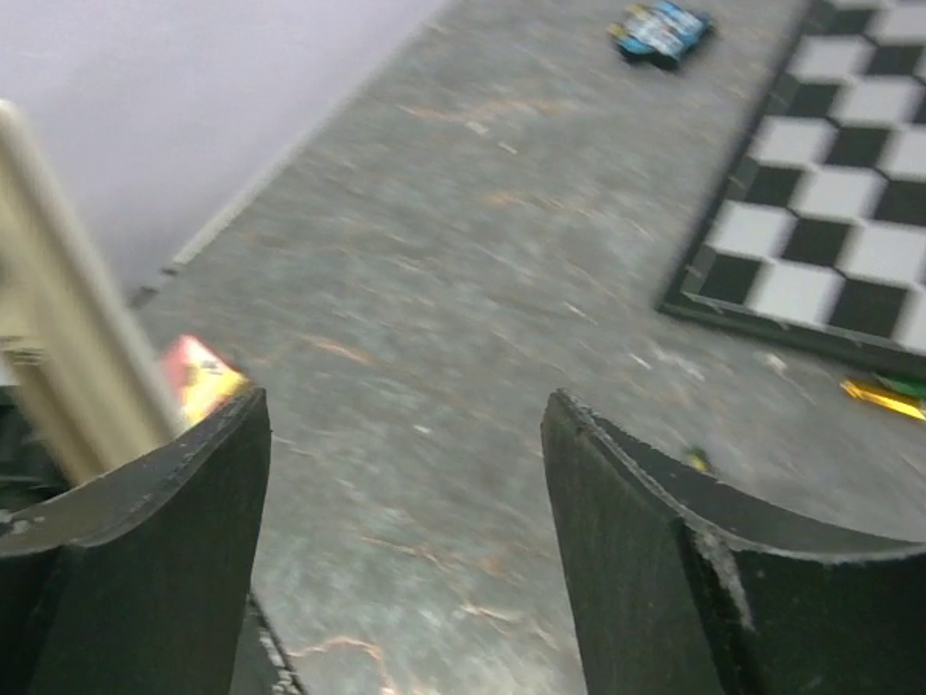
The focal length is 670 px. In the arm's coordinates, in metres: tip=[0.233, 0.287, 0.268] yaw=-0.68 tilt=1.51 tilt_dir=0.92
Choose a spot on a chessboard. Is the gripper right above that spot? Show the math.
Chessboard: pixel (878, 253)
Where the gripper would land: (632, 622)
Error right in the image ≈ 0.166 m
Error up in the image ≈ 0.167 m
Image right, in the arm's axes = (cos(yaw), sin(yaw)) = (cos(-0.68), sin(-0.68)) = (0.778, -0.629)
Image up, in the arm's axes = (-sin(yaw), cos(yaw)) = (0.629, 0.778)
Move = error right × image right + error up × image up = 0.166 × (0.778, -0.629) + 0.167 × (0.629, 0.778) = (0.234, 0.026) m
Goal = tip + move = (0.233, 0.287) + (0.234, 0.026) = (0.467, 0.313) m
Length of the move = √(0.234² + 0.026²) = 0.235 m
Lined up (within 0.02 m)? 0.235 ≥ 0.02, so no
